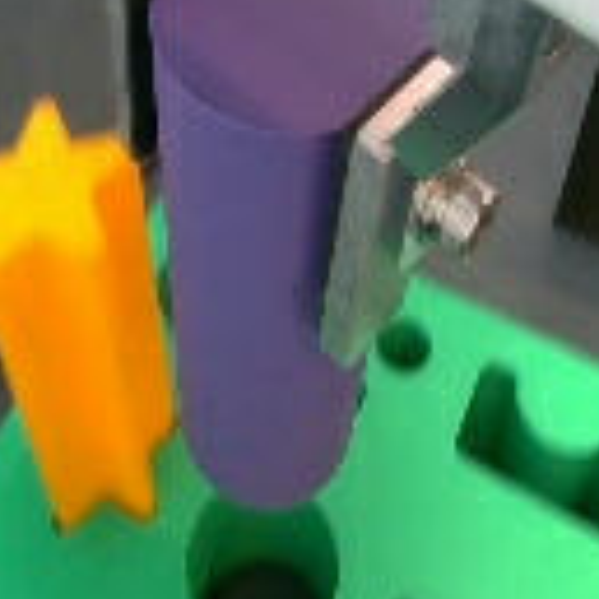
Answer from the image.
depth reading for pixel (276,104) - 12.5 cm.
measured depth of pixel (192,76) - 12.7 cm.
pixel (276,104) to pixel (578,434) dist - 19.7 cm.
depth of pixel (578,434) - 28.0 cm.
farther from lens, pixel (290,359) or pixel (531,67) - Pixel (290,359).
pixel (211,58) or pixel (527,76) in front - Pixel (527,76).
